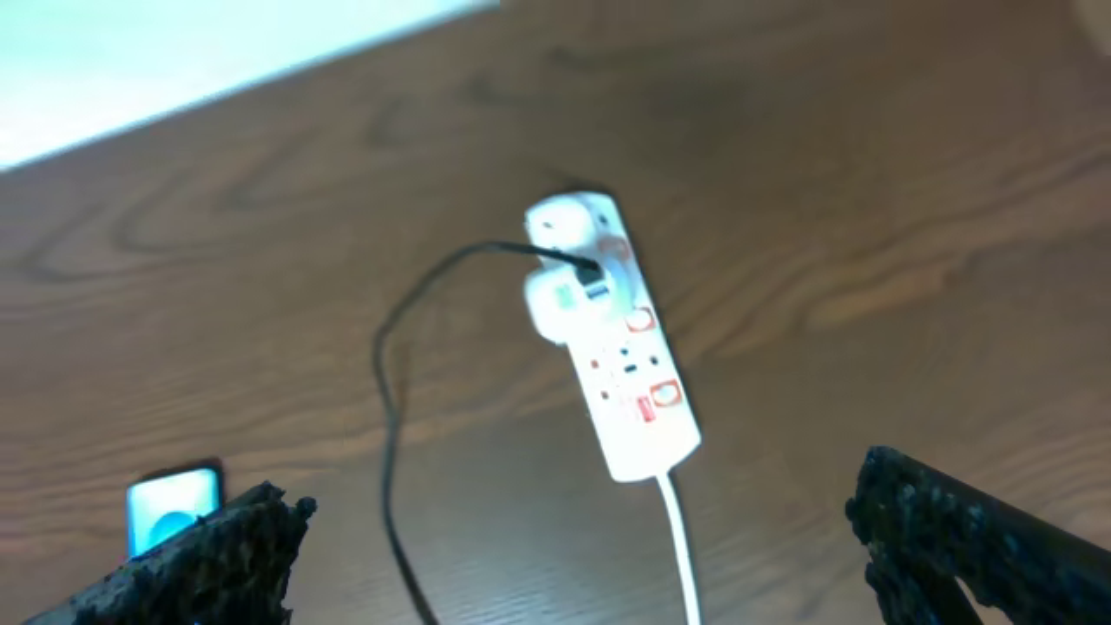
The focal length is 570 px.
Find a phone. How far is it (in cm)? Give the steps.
Location: (174, 504)
Endpoints: (127, 523), (223, 470)
Span in the image = √((223 - 127)² + (523 - 470)²) = 110 px
True span ≈ 8.0 cm
Depth = focal length × true span / span in the image = 570 × 8.0 / 110 = 41.5 cm
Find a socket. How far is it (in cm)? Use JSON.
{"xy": [606, 355], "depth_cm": 39.0}
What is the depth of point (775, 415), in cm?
39.4
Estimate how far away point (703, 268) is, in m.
0.42
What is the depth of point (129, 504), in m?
0.44
